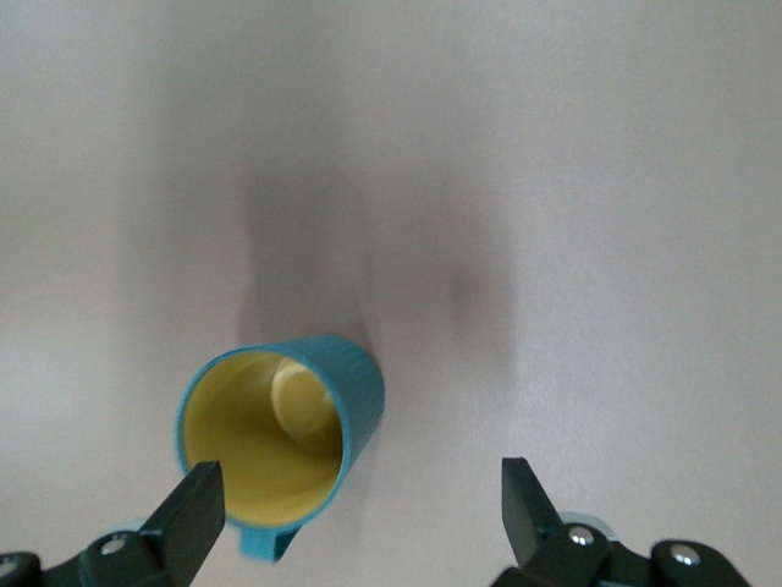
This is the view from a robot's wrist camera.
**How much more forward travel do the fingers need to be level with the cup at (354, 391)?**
7 centimetres.

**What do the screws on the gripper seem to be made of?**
Shiny metal

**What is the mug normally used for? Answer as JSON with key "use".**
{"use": "holding drinks"}

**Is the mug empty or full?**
Empty

